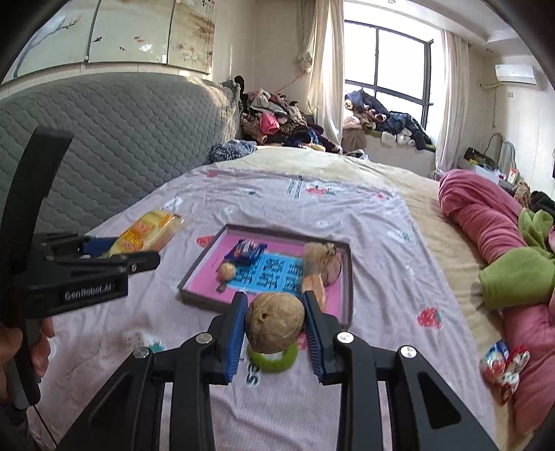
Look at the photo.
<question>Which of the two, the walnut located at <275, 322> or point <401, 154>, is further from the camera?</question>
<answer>point <401, 154></answer>
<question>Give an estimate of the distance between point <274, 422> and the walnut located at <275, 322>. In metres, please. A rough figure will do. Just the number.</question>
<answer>0.2</answer>
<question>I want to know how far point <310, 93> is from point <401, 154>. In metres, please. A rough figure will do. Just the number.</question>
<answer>1.4</answer>
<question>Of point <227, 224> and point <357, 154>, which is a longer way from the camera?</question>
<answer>point <357, 154></answer>
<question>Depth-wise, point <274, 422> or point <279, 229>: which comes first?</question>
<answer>point <274, 422></answer>
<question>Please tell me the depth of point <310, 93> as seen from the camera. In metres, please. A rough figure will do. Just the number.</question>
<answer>2.1</answer>
